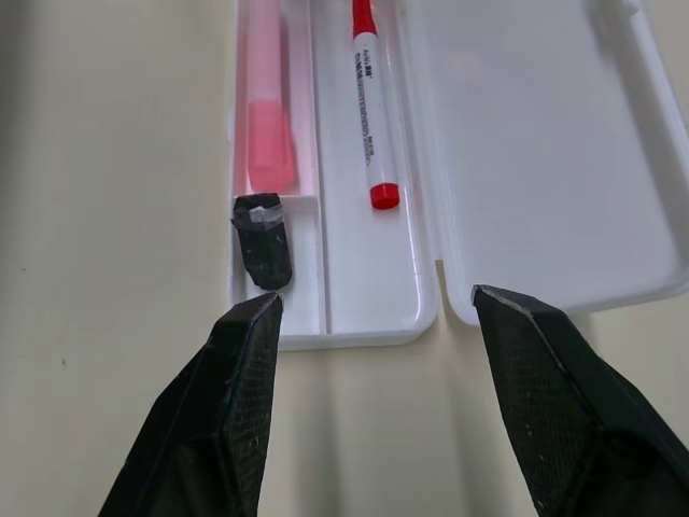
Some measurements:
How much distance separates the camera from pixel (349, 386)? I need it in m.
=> Approximately 0.167 m.
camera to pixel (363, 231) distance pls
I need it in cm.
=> Approximately 18.7 cm.
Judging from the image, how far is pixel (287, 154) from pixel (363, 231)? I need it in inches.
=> About 1.9 in.
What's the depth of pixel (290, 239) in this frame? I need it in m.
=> 0.181 m from the camera.
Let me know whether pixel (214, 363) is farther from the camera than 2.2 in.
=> Yes
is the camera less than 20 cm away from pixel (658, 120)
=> Yes
